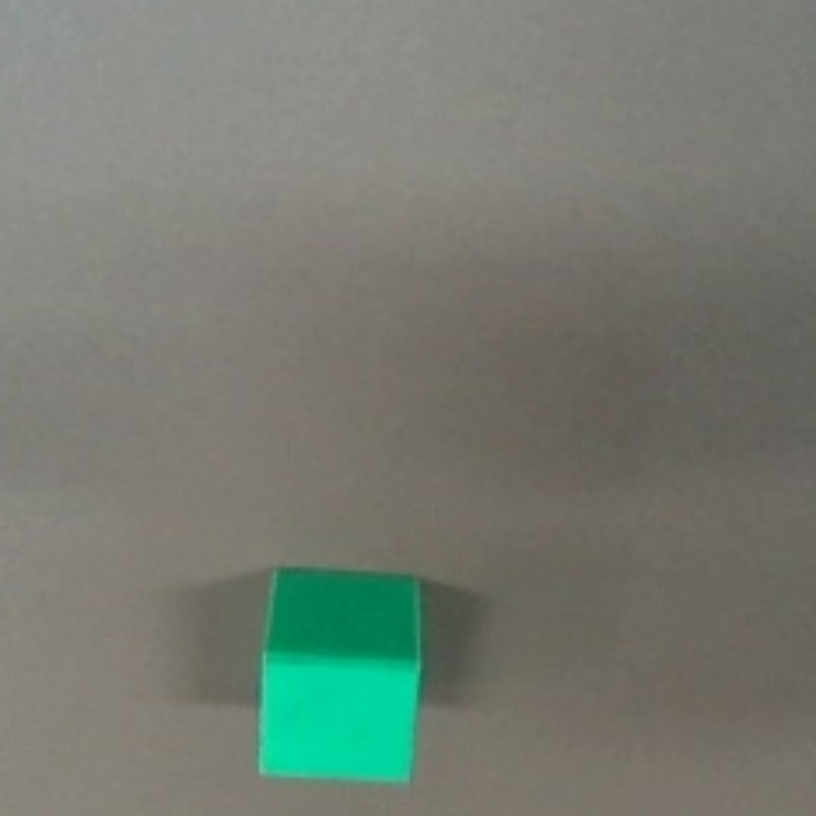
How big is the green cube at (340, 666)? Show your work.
Physical size ~ 4.6 cm
Edges: (334, 779), (346, 573)
Apparent size = sqrt((346 - 334)**2 + (779 - 573)**2) = 206 px
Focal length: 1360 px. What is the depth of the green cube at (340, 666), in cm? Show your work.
Depth = focal length * physical size / apparent size = 1360 * 4.6 / 206 = 30.4 cm
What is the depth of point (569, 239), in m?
0.270
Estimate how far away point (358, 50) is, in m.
0.250
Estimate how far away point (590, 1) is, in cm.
24.6
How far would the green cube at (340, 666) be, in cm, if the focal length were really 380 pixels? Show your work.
Depth = focal length * physical size / apparent size = 380 * 4.6 / 206 = 8.5 cm
